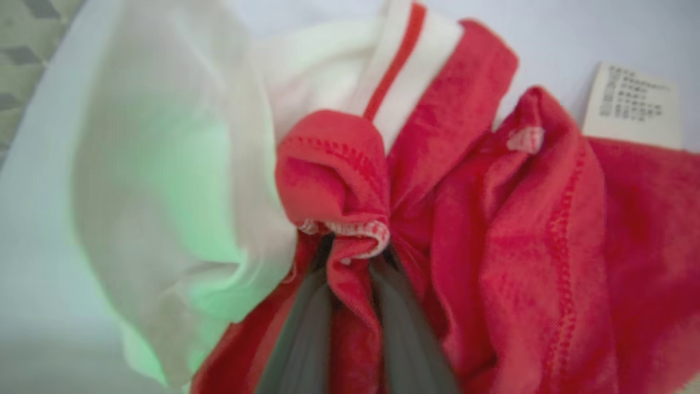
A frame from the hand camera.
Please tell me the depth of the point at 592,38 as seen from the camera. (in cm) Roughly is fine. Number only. 10
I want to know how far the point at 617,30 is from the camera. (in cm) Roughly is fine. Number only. 10
